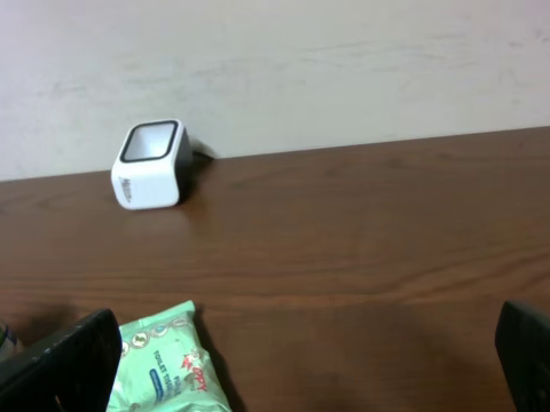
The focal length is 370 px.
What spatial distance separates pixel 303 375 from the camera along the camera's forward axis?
261mm

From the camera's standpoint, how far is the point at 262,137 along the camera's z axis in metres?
0.589

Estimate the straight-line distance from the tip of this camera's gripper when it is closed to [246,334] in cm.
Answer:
22.0

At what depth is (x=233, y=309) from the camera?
328 millimetres

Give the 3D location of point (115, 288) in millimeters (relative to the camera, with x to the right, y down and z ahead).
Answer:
(-157, 82, 380)

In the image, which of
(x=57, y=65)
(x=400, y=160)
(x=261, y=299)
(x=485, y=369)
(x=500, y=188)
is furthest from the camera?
(x=57, y=65)

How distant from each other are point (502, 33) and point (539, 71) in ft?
0.265

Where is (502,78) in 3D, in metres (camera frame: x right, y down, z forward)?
(0.326, -0.183, 0.504)

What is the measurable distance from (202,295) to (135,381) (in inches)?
4.15

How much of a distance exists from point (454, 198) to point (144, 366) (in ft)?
1.156

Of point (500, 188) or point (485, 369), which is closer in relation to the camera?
point (485, 369)

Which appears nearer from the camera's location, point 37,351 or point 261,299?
point 37,351

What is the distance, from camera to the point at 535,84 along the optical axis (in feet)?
1.650

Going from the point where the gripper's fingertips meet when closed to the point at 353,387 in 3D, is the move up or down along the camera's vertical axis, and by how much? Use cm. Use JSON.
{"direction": "down", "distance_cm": 8.8}

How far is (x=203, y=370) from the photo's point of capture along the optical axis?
0.254 metres

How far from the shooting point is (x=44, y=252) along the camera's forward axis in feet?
1.511

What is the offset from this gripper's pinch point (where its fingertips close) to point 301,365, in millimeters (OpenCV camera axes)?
(13, 81, 174)

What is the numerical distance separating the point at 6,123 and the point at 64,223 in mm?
243

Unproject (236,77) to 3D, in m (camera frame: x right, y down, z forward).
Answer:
(-0.054, -0.187, 0.544)

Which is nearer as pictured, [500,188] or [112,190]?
[500,188]

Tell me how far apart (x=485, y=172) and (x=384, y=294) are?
251 millimetres

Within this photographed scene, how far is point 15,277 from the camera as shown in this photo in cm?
42.6

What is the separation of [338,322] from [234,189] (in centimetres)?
27.3

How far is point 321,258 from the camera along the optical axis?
1.197 feet

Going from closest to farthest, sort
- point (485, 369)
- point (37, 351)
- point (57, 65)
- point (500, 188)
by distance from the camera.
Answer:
point (37, 351) < point (485, 369) < point (500, 188) < point (57, 65)

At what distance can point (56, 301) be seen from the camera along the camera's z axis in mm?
379

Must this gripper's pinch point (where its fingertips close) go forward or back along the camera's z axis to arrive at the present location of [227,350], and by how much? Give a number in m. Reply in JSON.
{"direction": "forward", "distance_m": 0.197}
